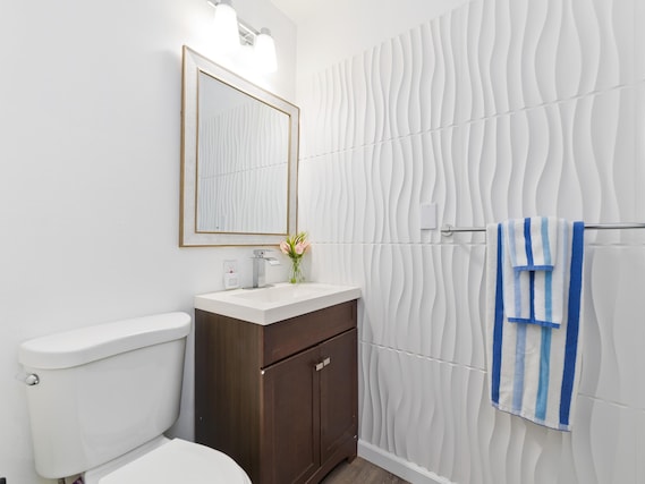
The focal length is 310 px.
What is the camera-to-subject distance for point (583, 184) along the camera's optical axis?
100 cm

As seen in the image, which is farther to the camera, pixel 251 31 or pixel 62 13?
pixel 251 31

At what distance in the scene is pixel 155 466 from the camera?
37.3 inches

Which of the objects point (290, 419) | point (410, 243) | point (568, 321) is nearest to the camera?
point (568, 321)

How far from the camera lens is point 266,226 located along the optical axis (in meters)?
1.72

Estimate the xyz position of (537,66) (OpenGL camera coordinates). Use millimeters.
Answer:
(775, 631, -1080)

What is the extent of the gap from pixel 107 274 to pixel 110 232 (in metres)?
0.15

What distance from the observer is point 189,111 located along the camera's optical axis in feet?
4.42

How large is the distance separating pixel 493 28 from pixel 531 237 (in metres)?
0.82

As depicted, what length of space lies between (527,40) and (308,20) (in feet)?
4.10

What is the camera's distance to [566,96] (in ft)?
3.37

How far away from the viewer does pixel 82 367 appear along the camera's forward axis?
2.96ft

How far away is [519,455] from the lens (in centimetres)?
112

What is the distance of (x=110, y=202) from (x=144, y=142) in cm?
27

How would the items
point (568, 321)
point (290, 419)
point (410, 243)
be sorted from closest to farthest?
point (568, 321) < point (290, 419) < point (410, 243)

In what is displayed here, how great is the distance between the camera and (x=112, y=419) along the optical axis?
973mm

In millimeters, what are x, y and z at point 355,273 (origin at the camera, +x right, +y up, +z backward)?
(175, -166, -1610)

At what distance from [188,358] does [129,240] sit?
1.84ft

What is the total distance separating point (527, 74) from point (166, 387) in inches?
67.6

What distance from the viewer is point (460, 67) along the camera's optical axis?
4.12ft

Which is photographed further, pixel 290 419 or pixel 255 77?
pixel 255 77

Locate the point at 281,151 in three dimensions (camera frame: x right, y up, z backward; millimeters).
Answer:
(-231, 520, -1784)
